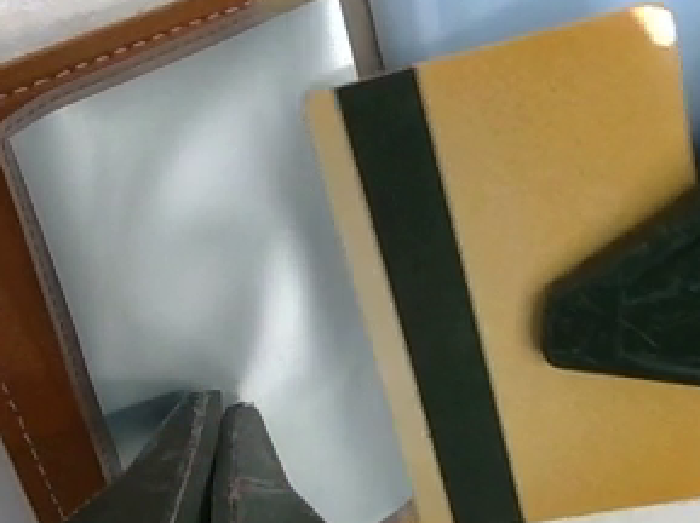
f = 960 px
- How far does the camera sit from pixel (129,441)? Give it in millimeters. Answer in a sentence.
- Pixel (129,441) appears at a camera distance of 143 mm.
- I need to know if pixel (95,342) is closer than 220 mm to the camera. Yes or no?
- yes
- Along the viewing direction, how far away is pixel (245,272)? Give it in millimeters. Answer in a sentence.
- Pixel (245,272) has a depth from the camera of 145 mm.
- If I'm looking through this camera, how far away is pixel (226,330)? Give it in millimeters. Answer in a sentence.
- Seen from the camera, pixel (226,330) lies at a depth of 146 mm.
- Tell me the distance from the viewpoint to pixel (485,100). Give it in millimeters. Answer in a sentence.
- From where the picture was taken, pixel (485,100) is about 146 mm away.
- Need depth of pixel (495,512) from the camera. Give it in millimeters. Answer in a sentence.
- Pixel (495,512) has a depth from the camera of 166 mm.
